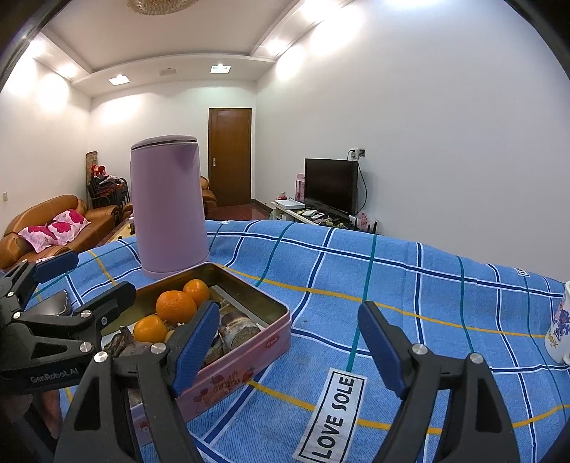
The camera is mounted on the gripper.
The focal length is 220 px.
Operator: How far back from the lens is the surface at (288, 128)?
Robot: 270.6 cm.
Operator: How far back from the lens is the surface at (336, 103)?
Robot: 178.0 cm.
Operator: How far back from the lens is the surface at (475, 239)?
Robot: 90.2 cm.
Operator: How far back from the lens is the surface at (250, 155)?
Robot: 416.3 cm.
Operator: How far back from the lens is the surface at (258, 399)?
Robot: 15.0 cm.
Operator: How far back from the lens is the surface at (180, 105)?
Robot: 321.3 cm.
